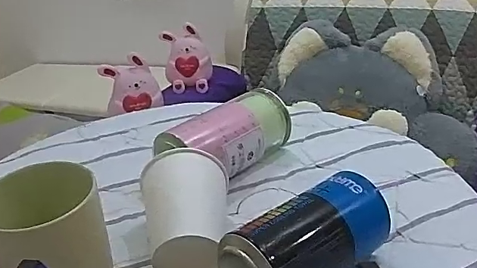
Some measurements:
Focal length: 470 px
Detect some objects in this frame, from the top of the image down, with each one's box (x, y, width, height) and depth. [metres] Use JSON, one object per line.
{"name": "pink pig figurine", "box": [160, 23, 54, 70], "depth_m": 1.067}
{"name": "pink pig figurine", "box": [98, 53, 66, 62], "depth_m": 0.884}
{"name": "pink and green can", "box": [154, 89, 138, 89], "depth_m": 0.425}

